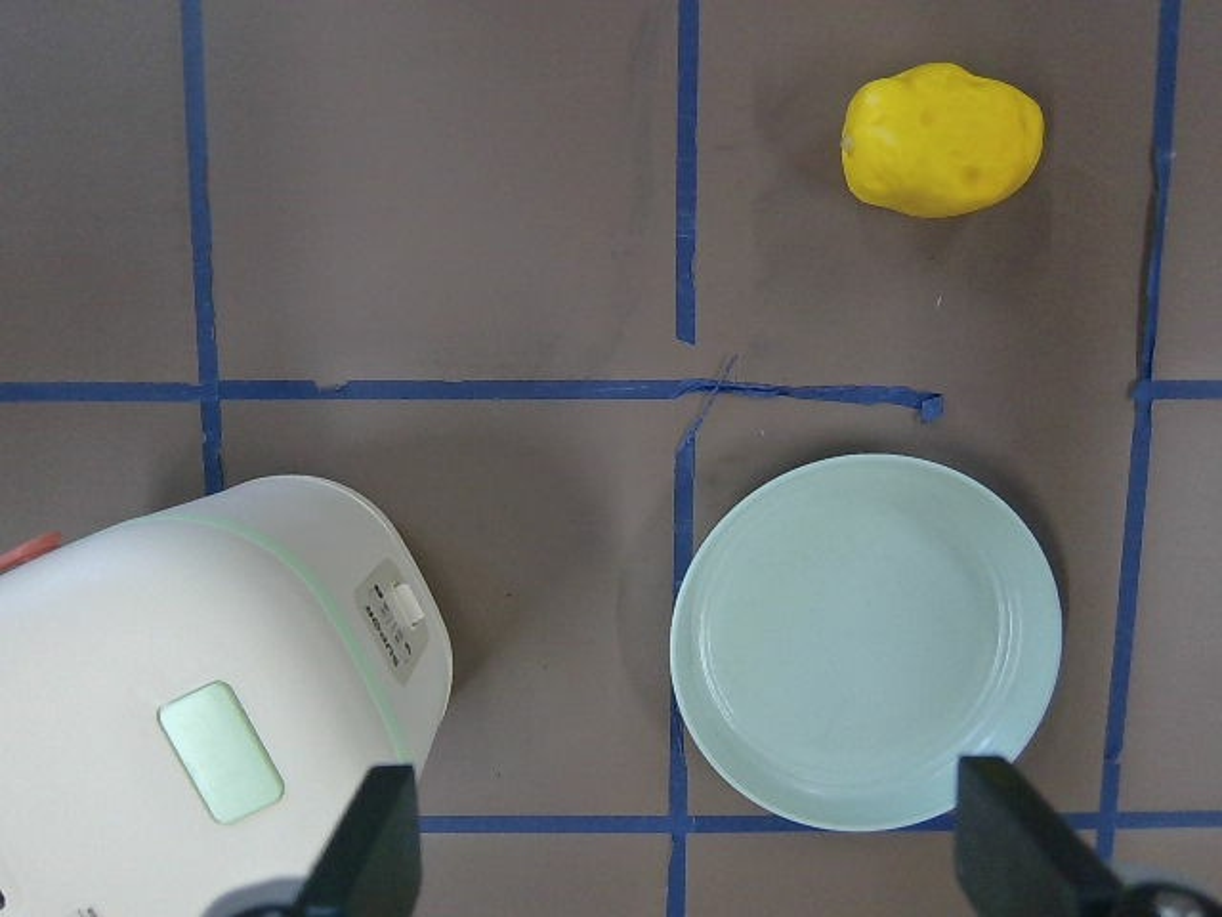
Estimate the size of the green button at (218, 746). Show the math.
Physical span ≈ 4.4 cm
Edge pixels: (189, 694), (254, 811)
Span in pixels = √((254 - 189)² + (811 - 694)²) = 134 px
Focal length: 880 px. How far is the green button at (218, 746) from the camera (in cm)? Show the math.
Distance from the camera = focal length × physical span / span in pixels = 880 × 4.4 / 134 = 28.9 cm
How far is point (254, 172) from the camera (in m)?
0.44
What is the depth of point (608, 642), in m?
0.47
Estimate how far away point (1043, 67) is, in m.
0.43
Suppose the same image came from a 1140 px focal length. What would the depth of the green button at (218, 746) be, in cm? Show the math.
Distance from the camera = focal length × physical span / span in pixels = 1140 × 4.4 / 134 = 37.4 cm
